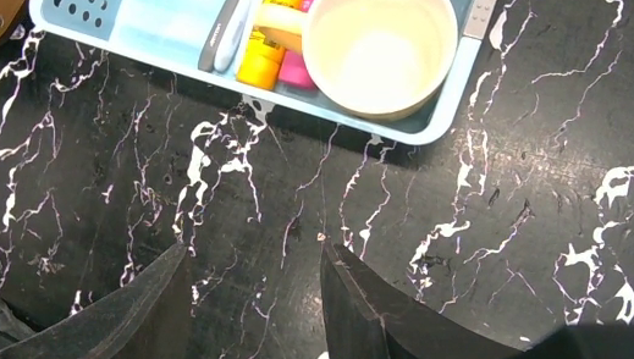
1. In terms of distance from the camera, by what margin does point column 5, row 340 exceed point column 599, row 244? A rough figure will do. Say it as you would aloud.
Four inches
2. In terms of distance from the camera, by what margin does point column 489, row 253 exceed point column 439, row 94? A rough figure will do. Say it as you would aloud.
Three inches
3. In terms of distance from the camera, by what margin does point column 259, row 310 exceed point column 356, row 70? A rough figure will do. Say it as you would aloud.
Four inches
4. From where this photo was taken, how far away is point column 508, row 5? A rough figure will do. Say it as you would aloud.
Fifteen inches
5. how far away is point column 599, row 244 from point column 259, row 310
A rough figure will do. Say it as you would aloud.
Nine inches
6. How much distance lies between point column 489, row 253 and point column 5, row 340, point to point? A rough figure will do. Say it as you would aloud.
Sixteen inches
